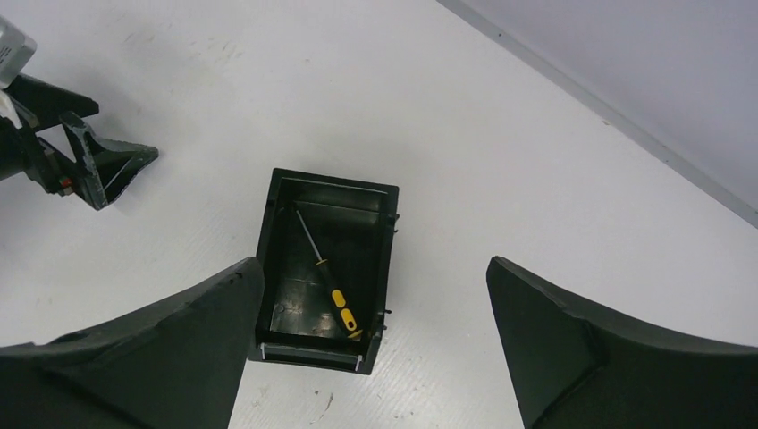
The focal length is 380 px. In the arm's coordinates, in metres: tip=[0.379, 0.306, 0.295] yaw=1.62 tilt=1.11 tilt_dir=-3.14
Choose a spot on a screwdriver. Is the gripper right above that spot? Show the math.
Screwdriver: at (332, 295)
Spot straight below the gripper: (354, 291)
Offset right in the picture ≈ -0.022 m
Offset up in the picture ≈ -0.005 m
Picture right, in the arm's axes = (cos(yaw), sin(yaw)) = (cos(1.62), sin(1.62)) = (-0.049, 0.999)
Picture up, in the arm's axes = (-sin(yaw), cos(yaw)) = (-0.999, -0.049)
Move = offset right * picture right + offset up * picture up = -0.022 * (-0.049, 0.999) + (-0.005) * (-0.999, -0.049) = (0.006, -0.022) m
Goal = tip + move = (0.379, 0.306) + (0.006, -0.022) = (0.385, 0.284) m
Length of the move = sqrt(0.006^2 + (-0.022)^2) = 0.023 m
Lined up (within 0.02 m)? 0.023 >= 0.02, so no
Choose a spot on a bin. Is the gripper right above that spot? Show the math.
Bin: at (268, 232)
Spot straight below the gripper: (354, 291)
Offset right in the picture ≈ -0.082 m
Offset up in the picture ≈ 0.049 m
Picture right, in the arm's axes = (cos(yaw), sin(yaw)) = (cos(1.62), sin(1.62)) = (-0.049, 0.999)
Picture up, in the arm's axes = (-sin(yaw), cos(yaw)) = (-0.999, -0.049)
Move = offset right * picture right + offset up * picture up = -0.082 * (-0.049, 0.999) + 0.049 * (-0.999, -0.049) = (-0.045, -0.084) m
Goal = tip + move = (0.379, 0.306) + (-0.045, -0.084) = (0.334, 0.222) m
Length of the move = sqrt((-0.045)^2 + (-0.084)^2) = 0.095 m
Lined up (within 0.02 m)? 0.095 >= 0.02, so no
